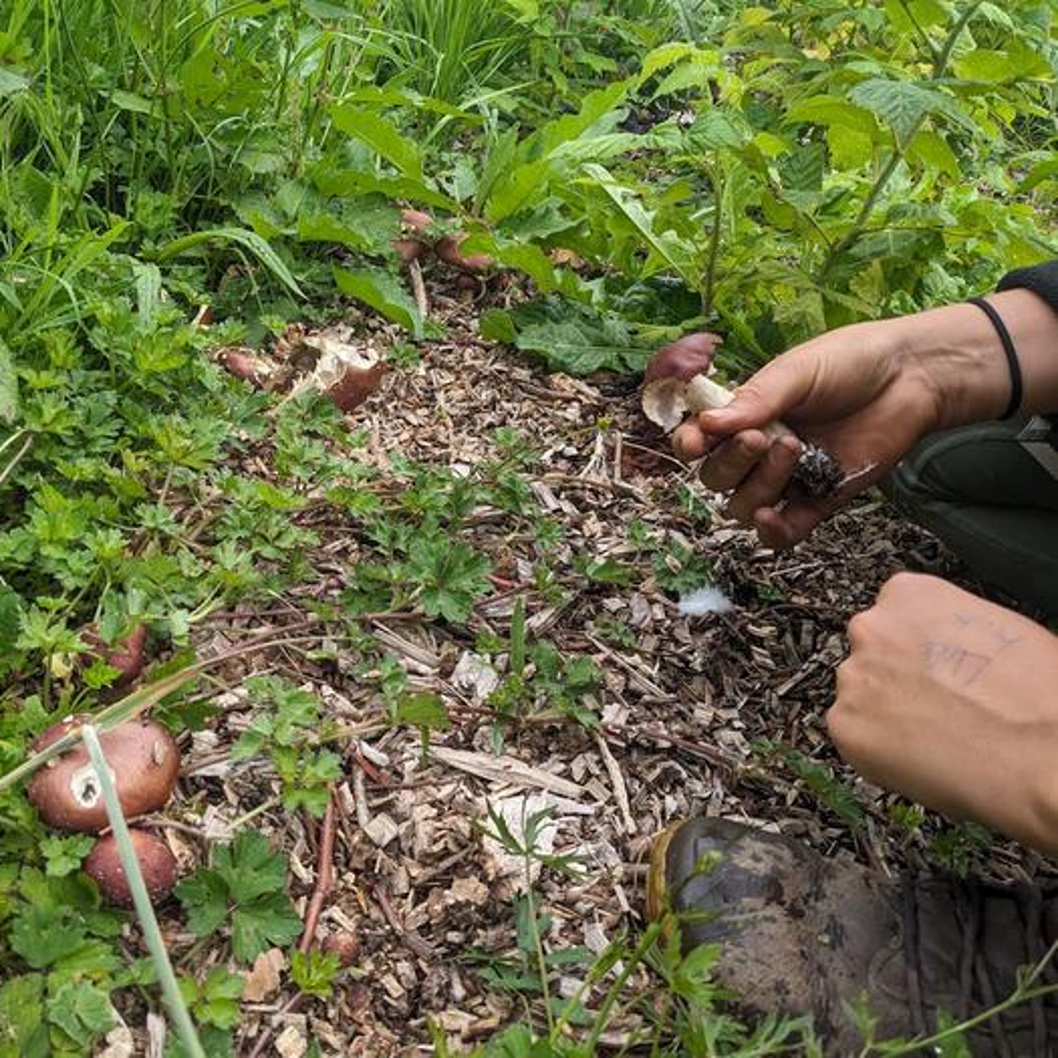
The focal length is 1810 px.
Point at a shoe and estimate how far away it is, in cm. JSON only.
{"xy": [857, 940], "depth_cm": 72.9}
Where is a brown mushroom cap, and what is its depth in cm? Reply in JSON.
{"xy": [125, 762], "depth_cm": 72.2}
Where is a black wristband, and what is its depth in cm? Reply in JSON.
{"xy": [1006, 355], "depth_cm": 85.9}
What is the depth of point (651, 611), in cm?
88.5
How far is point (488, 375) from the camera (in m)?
1.039
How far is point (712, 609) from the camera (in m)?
0.893
